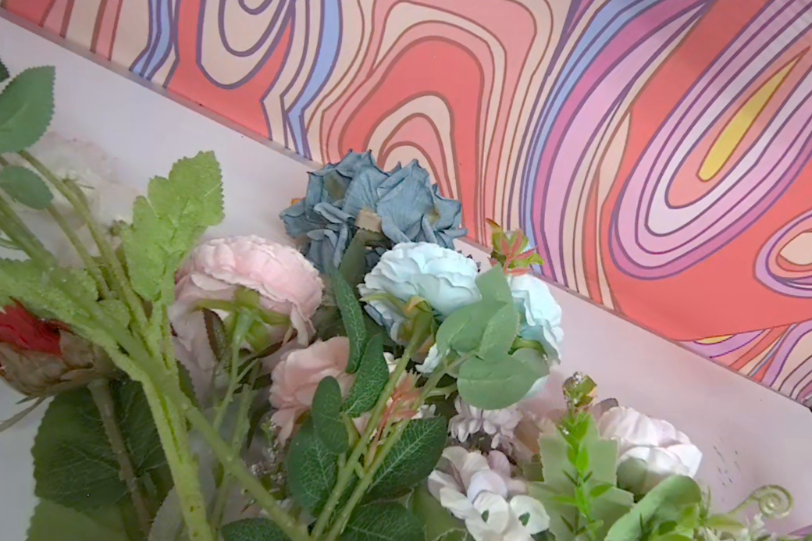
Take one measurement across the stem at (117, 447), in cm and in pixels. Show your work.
True span ≈ 7.5 cm
Opposite edges: (97, 379), (145, 540)
Span in pixels = √((145 - 97)² + (540 - 379)²) = 168 px
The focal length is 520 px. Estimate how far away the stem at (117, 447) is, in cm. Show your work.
Distance = focal length · true span / span in pixels = 520 · 7.5 / 168 = 23.2 cm
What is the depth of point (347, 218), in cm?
34.1
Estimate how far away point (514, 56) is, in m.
0.498
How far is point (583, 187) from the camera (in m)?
0.588
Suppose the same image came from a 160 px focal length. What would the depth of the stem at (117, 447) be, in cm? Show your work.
Distance = focal length · true span / span in pixels = 160 · 7.5 / 168 = 7.1 cm
